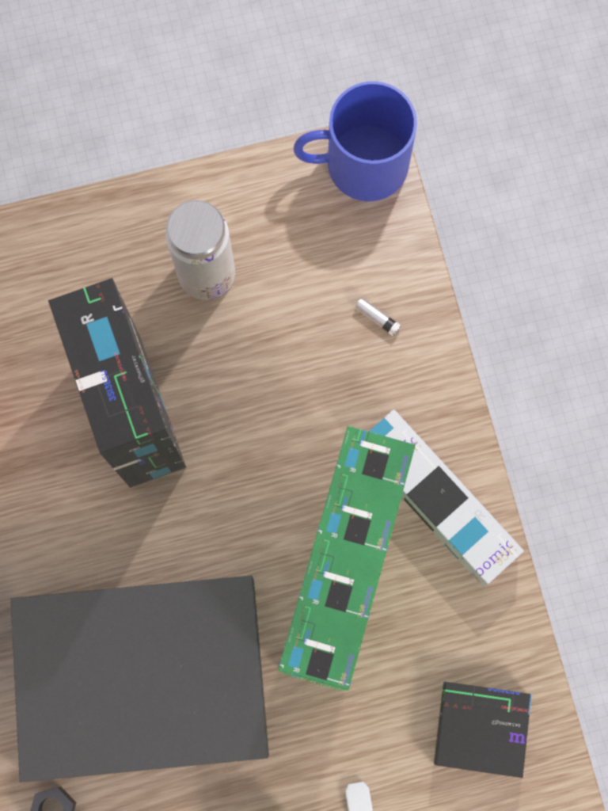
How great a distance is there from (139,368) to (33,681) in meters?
0.328

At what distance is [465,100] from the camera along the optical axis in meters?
2.450

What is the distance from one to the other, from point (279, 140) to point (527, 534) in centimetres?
104.1

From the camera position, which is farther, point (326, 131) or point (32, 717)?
point (326, 131)

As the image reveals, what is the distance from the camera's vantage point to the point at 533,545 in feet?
7.504

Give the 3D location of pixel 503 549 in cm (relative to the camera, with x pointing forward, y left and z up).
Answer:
(134.1, -19.6, -14.1)

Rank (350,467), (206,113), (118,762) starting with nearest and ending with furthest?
(350,467) → (118,762) → (206,113)

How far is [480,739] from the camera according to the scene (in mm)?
1317

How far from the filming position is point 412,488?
53.29 inches

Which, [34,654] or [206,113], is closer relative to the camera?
[34,654]

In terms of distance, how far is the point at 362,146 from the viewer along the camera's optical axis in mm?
1466

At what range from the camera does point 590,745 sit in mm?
2221

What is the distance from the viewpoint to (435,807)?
133.1 centimetres

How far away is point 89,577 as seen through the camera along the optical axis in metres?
1.377

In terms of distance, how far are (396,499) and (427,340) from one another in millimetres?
400

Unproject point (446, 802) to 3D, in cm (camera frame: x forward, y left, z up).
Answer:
(133.2, -13.9, -38.7)

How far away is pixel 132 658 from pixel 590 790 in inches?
18.26
